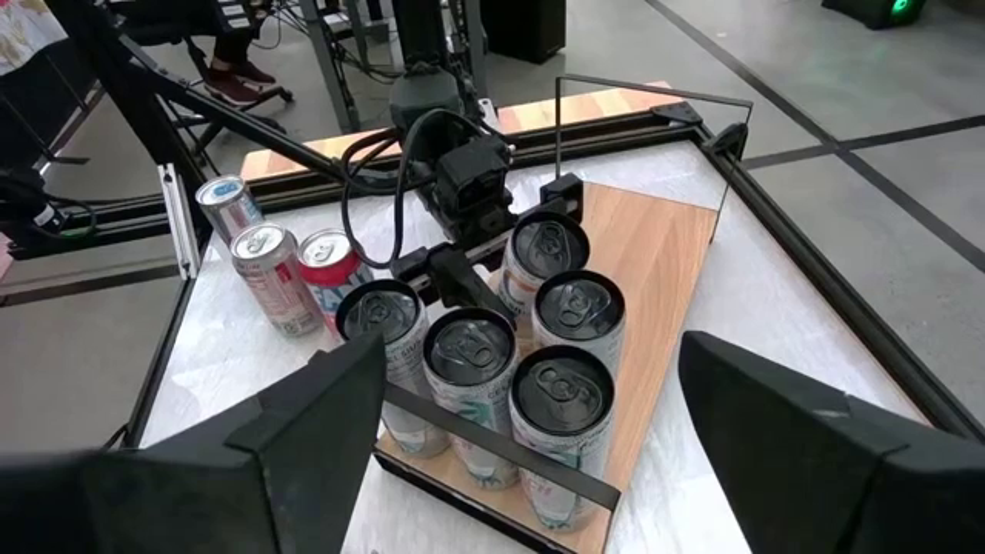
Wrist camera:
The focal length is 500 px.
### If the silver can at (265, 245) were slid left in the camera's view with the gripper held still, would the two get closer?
no

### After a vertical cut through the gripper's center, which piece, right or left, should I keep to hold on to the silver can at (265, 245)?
left

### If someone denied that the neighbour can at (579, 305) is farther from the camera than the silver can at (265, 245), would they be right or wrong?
right

